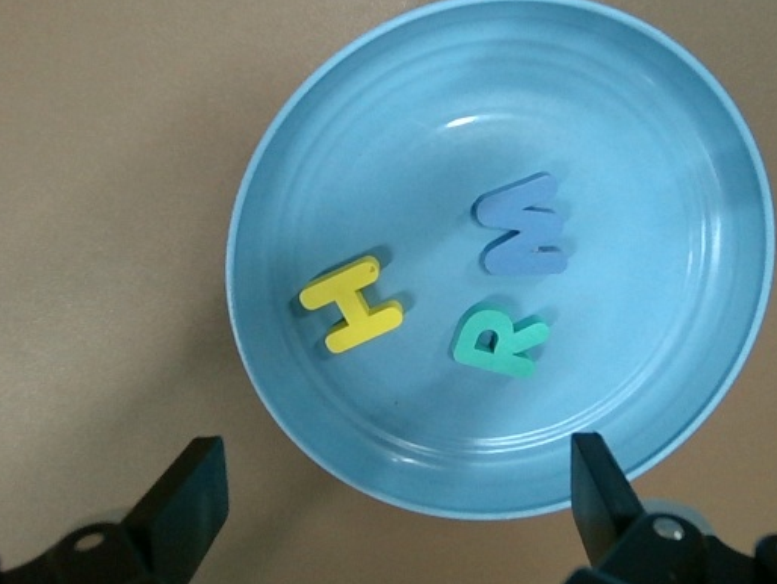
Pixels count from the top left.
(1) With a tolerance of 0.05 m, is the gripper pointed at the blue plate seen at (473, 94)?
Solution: No.
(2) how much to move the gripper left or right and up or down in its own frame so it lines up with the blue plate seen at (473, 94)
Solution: Right 0.024 m, up 0.102 m.
